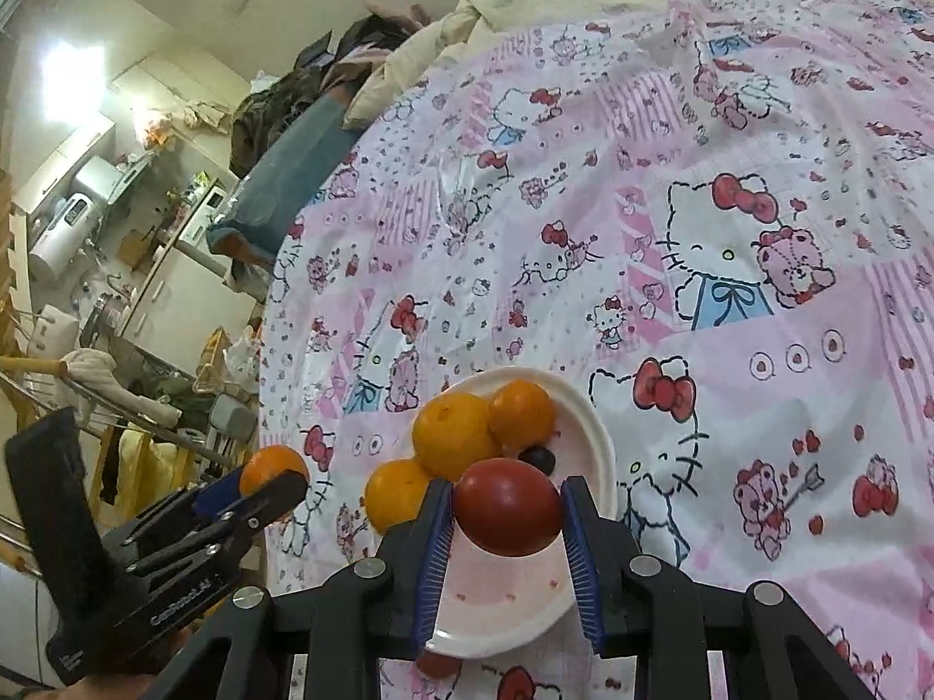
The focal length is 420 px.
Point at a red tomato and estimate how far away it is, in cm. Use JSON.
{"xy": [508, 507], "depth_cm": 10.9}
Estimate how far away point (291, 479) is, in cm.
18.8
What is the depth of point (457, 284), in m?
0.364
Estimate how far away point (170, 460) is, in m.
1.407
